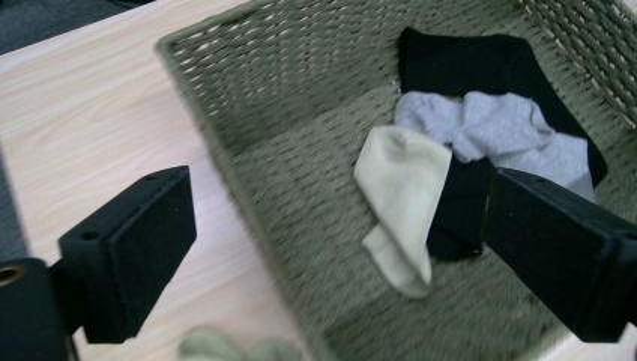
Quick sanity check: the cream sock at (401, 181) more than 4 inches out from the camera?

yes

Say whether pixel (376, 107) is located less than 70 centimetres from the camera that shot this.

yes

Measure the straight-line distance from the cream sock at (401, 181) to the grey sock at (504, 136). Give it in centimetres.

10.4 centimetres

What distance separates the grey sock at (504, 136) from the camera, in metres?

0.292 metres

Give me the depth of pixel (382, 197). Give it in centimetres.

28.3 centimetres

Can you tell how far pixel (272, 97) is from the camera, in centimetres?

32.0 centimetres

